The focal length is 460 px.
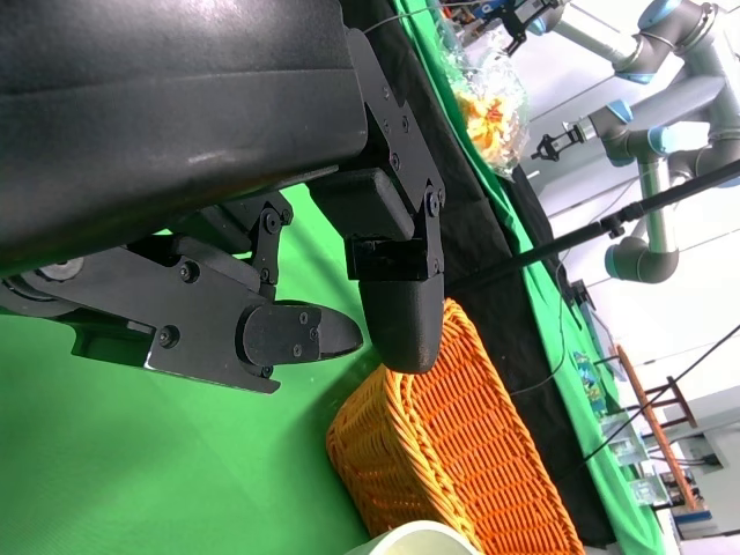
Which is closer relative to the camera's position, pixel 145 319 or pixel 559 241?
pixel 145 319

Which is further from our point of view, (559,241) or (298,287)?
(559,241)

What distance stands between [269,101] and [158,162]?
2.1cm

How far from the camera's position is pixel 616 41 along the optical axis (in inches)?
44.48

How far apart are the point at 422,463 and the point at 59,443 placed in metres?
0.175

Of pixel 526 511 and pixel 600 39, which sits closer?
pixel 526 511

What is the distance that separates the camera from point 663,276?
119.9cm

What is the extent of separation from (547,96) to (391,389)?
1498mm

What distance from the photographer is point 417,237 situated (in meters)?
0.129

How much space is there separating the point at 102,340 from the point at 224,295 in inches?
0.97

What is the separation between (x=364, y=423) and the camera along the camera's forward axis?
0.290 m

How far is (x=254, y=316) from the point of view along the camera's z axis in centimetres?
10.3

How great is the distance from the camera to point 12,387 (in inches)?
6.94

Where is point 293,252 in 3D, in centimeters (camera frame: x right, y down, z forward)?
(-7.1, -2.2, 37.6)

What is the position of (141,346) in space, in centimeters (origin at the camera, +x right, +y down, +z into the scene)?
(-4.4, 1.3, 8.3)

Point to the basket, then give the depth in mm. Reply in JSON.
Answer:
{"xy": [452, 438], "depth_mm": 426}

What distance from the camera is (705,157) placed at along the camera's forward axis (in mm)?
1275

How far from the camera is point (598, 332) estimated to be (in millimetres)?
1428
